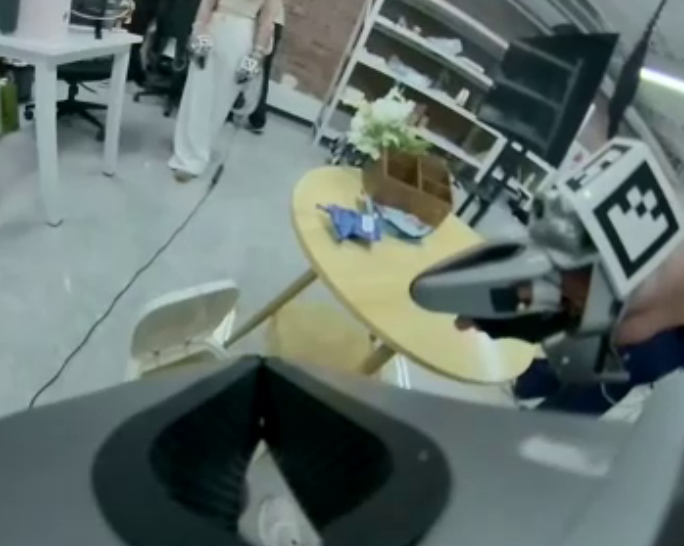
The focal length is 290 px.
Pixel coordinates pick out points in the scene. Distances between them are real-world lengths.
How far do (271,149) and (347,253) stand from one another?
7.434ft

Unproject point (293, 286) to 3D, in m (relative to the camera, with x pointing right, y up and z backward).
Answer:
(-0.130, -0.039, -0.801)

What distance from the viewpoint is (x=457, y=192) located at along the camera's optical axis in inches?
141.77

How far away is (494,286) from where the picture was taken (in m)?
0.203

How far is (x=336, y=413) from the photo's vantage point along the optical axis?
8.4 centimetres

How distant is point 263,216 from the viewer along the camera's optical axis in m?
1.657

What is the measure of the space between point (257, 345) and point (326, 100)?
3204mm

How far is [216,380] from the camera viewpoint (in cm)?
9.1

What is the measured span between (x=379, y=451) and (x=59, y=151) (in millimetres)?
1984

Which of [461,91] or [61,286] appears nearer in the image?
[61,286]

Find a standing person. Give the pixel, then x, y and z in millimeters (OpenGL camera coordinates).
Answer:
(226, 55), at (-539, 1109, -1160)

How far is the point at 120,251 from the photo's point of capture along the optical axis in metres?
0.985

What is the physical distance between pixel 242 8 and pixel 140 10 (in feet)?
4.769

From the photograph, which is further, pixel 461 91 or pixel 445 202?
pixel 461 91

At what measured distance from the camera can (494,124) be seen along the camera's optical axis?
6.466 ft

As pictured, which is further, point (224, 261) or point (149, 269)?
point (224, 261)

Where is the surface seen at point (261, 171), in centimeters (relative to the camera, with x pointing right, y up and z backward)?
(-57.4, 75.0, -202.7)

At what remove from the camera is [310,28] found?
2.655m
